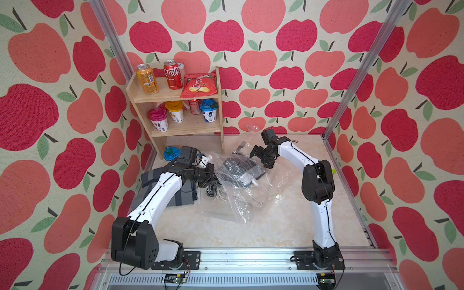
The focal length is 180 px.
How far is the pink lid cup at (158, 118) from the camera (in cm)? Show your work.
Opposite edges: (149, 119), (166, 118)
Physical size ≈ 8.5 cm
Apparent size = √((166 - 149)² + (119 - 118)²) = 17 px
Distance = focal length × physical size / apparent size = 180 × 8.5 / 17 = 90.0 cm
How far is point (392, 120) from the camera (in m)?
0.754
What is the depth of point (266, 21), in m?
0.783
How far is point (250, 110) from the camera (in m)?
1.119
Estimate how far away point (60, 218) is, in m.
0.562
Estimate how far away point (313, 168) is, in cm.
59.2
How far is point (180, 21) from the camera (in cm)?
77.4
